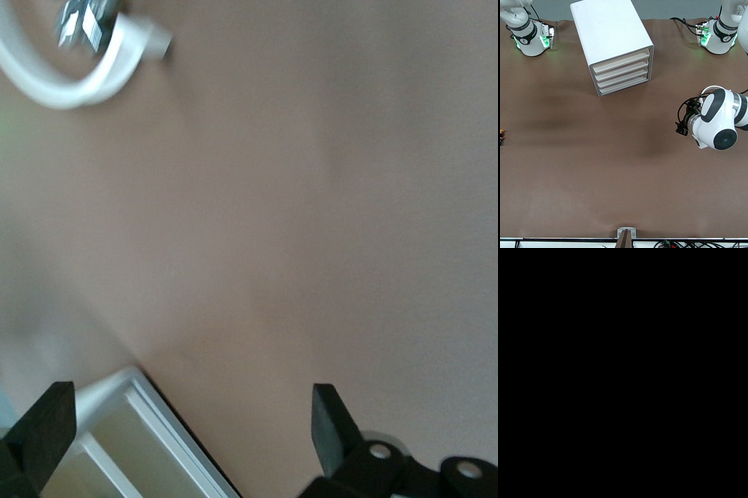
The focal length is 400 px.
the cabinet @ (143,441) camera distance: 43 centimeters
depth at the surface at (466,33): 18 centimeters
closer one (the surface at (160,48), the surface at (116,132)): The surface at (160,48)
sensor-to-surface at (405,378) distance: 28 centimeters
